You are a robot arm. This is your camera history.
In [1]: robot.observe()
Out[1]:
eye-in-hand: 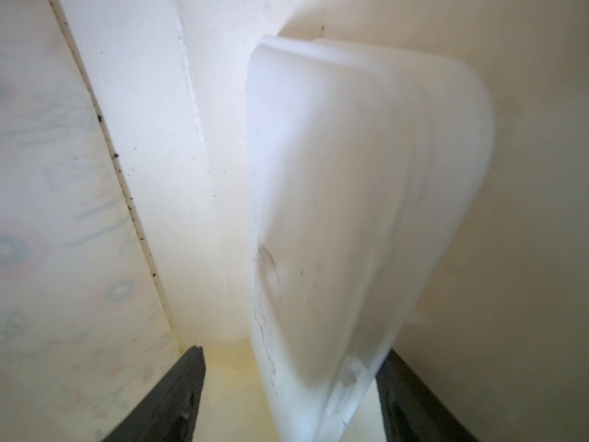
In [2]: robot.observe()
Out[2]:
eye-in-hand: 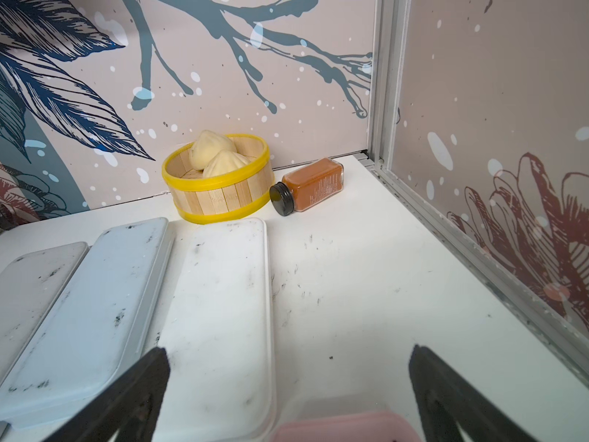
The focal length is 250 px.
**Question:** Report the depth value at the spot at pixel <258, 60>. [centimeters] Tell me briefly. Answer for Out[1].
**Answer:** Maybe 10.2 cm.

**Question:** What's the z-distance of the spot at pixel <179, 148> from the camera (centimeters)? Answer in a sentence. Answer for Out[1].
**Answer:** The camera is 14.1 cm from the spot at pixel <179, 148>.

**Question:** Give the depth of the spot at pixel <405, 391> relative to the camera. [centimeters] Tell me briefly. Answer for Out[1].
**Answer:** About 7.4 cm.

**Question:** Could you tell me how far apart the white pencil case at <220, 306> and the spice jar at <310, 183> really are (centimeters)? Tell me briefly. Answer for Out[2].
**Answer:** approx 19.2 cm

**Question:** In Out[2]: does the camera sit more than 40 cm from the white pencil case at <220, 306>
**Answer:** No.

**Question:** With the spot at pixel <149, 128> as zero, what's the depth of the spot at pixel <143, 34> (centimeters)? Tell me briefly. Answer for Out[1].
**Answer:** About -2.5 cm.

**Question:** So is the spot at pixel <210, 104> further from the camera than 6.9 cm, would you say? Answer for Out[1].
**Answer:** Yes.

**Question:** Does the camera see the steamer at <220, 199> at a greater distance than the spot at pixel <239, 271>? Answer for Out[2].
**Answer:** Yes.

